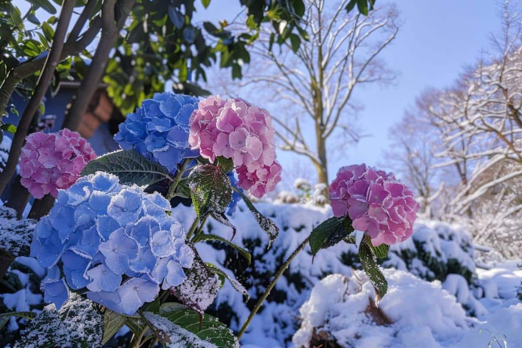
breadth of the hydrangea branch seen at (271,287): 0.7 cm
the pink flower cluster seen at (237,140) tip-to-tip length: 16.3 cm
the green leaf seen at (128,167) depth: 79.4 cm
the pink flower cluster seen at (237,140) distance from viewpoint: 73.3 cm
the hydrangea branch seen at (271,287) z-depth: 78.1 cm
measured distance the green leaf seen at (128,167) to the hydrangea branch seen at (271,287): 28.7 cm
